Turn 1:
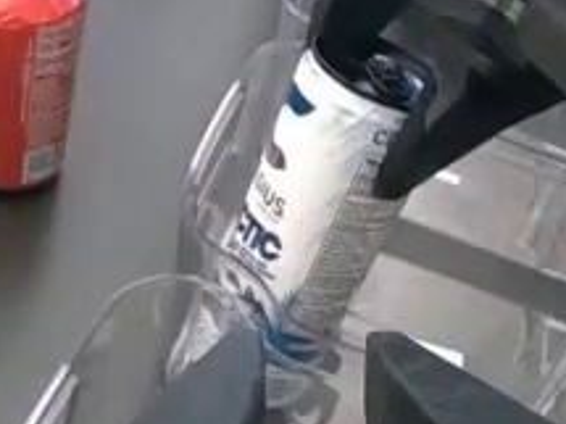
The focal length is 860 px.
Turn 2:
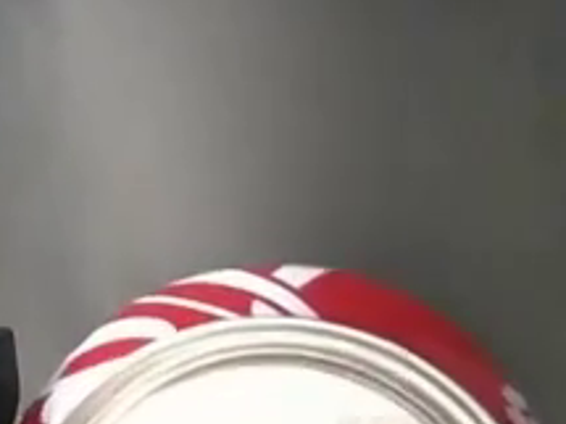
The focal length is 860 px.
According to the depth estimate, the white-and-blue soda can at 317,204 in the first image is 0.304 m from the camera.
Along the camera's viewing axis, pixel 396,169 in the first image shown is 0.294 m out.
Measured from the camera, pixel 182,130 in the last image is 0.207 m away.
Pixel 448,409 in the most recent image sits 0.080 m from the camera.
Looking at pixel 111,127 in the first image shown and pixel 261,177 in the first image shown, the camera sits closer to pixel 261,177 in the first image shown.
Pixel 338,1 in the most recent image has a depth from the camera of 0.210 m.
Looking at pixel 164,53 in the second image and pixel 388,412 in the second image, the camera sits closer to pixel 388,412 in the second image.
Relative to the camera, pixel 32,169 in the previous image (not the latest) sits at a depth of 0.442 m.
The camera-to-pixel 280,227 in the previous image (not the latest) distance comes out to 0.314 m.
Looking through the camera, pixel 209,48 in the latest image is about 0.210 m away.
